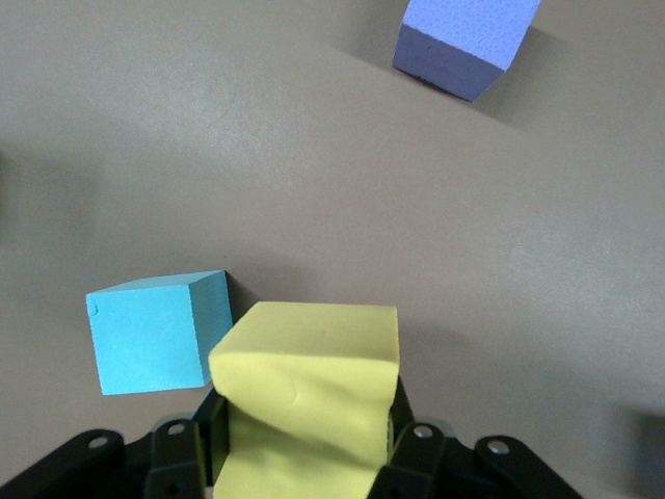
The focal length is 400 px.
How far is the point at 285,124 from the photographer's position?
26.9 centimetres

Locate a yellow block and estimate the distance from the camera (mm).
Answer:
[311,385], 130 mm

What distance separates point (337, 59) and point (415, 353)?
20.4 cm

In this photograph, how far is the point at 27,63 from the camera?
0.913ft

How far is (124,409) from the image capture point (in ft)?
0.962

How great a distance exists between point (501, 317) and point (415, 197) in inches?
3.93

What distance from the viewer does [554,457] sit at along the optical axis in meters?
0.275

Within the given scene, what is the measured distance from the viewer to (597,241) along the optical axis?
0.262 metres

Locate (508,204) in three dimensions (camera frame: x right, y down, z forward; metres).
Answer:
(0.114, -0.033, 0.264)

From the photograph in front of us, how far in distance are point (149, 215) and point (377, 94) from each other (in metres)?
0.177

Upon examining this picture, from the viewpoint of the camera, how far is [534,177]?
26.1 cm

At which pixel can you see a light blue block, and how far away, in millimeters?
(156,332), 224 millimeters

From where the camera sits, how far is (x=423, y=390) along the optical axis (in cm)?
27.7

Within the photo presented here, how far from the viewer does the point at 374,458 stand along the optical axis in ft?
0.436

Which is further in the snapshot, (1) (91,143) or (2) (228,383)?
(1) (91,143)

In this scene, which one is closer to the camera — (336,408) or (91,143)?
(336,408)

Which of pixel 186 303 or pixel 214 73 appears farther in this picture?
pixel 214 73

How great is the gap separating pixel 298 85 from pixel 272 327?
0.179 meters

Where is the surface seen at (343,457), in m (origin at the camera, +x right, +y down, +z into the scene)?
(0.003, 0.068, 0.133)
